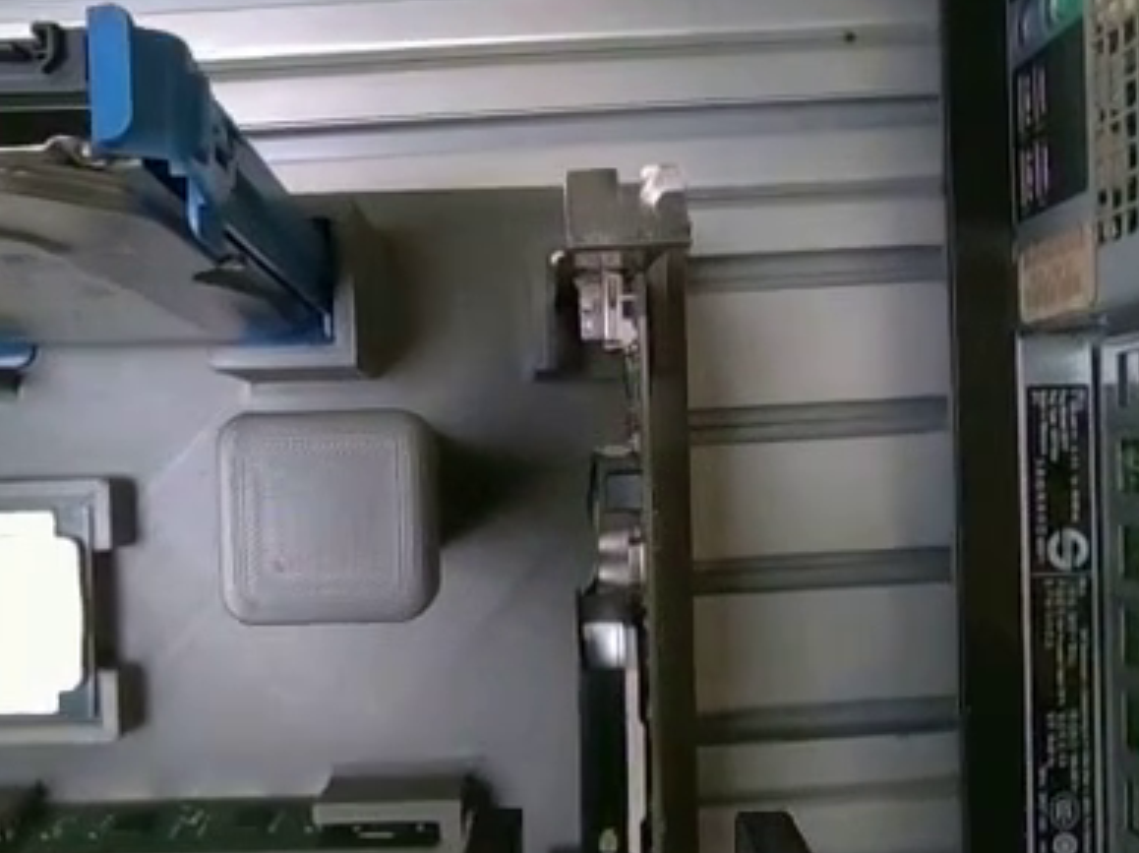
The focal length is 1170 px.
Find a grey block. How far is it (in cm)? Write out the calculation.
Position in the image: (326, 517)
Endpoints: (219, 517), (438, 517)
Size in the image = 438 - 219 = 219 px
Real size ≈ 2.9 cm
Depth = focal length * real size / size in the image = 1170 * 2.9 / 219 = 15.5 cm
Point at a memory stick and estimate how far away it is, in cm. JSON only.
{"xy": [166, 822], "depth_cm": 28.4}
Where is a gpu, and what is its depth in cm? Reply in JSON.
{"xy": [632, 627], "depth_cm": 22.2}
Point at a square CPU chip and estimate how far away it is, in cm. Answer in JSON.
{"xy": [1, 606], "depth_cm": 28.0}
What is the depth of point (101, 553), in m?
0.294
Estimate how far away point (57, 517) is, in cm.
28.4
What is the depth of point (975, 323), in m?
0.284
